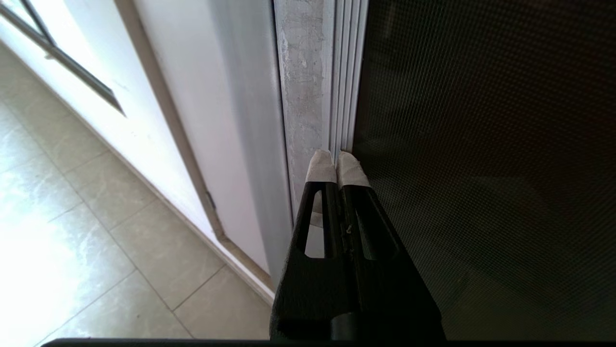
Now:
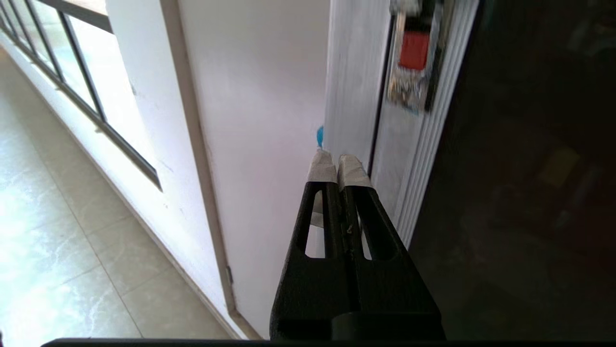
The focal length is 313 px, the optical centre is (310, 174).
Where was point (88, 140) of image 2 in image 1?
[45, 71]
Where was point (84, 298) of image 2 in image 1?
[71, 235]
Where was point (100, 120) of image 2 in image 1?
[48, 44]
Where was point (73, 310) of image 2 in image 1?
[63, 246]
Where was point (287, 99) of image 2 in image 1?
out of view
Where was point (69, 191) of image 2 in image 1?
[37, 129]
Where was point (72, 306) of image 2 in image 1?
[61, 243]
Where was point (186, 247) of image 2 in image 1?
[164, 177]
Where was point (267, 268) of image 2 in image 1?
[243, 189]
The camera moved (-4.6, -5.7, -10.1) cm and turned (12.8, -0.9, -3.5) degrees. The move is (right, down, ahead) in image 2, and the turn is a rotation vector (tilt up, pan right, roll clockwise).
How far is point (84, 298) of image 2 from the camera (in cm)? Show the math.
In image 1: (71, 235)
Lens distortion: small
Corrected for the turn = (71, 235) rotated by (-12.8, 0.9, 3.5) degrees = (58, 295)
Parallax in x = 58 − 84 = -26 px
Pixels from centre = 58 − 310 = -252 px
Depth = (focal length × move right − pixels from centre × move ahead) ÷ parallax = (313 × (-4.6) − (-252) × (-10.1)) ÷ (-26) = (-1439.8 − 2545.2) ÷ (-26) = -3985 ÷ (-26) = 153.3 cm
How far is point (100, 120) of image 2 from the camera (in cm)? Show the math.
In image 1: (48, 44)
Lens distortion: small
Corrected for the turn = (48, 44) rotated by (-12.8, 0.9, 3.5) degrees = (79, 107)
Parallax in x = 79 − 100 = -21 px
Pixels from centre = 79 − 310 = -231 px
Depth = (focal length × move right − pixels from centre × move ahead) ÷ parallax = (313 × (-4.6) − (-231) × (-10.1)) ÷ (-21) = (-1439.8 − 2333.1) ÷ (-21) = -3772.9 ÷ (-21) = 179.7 cm
